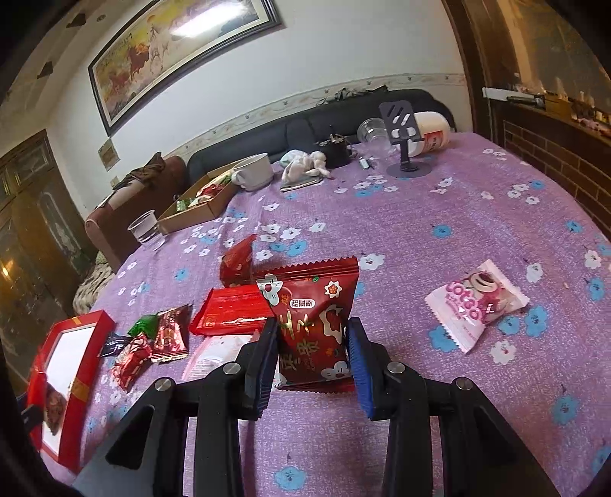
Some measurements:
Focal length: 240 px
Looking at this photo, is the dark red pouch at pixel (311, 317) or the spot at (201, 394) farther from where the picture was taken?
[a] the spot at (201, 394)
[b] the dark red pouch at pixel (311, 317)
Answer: b
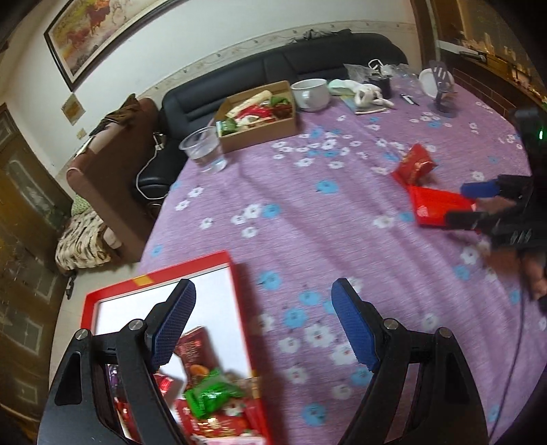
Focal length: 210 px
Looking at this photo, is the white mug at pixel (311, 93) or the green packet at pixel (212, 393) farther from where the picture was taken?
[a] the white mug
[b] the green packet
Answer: a
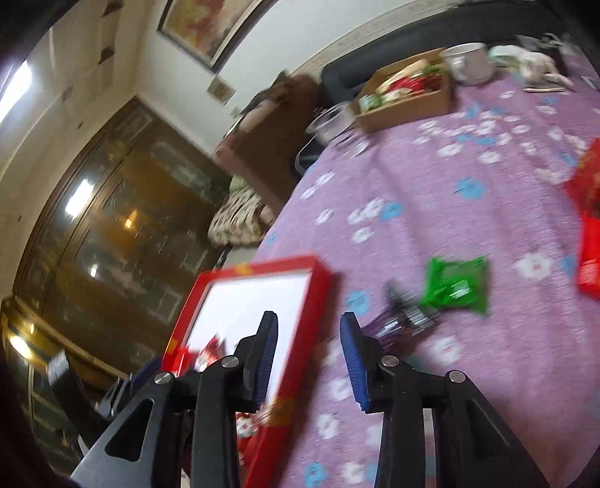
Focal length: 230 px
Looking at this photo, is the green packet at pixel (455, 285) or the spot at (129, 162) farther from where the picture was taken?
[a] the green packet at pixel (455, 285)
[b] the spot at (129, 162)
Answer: b
